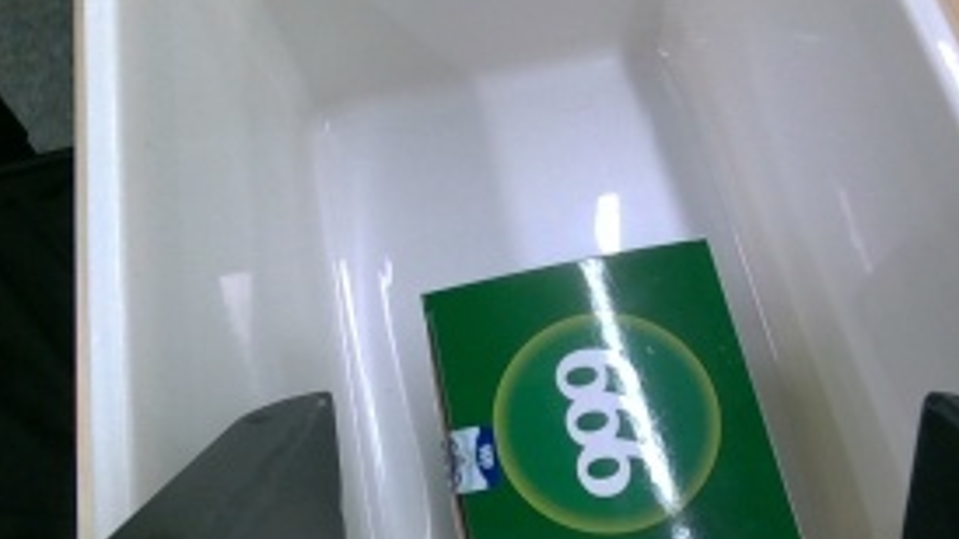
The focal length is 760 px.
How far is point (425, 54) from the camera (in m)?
0.288
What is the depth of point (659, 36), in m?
0.297
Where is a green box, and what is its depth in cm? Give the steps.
Location: (621, 495)
Opposite edges: (452, 467), (753, 398)
Size in the image = √((753 − 452)² + (467 − 398)²) = 309 px
Actual size ≈ 7.2 cm
Distance from the camera = focal length × actual size / size in the image = 760 × 7.2 / 309 = 17.7 cm
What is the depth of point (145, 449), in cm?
13.8
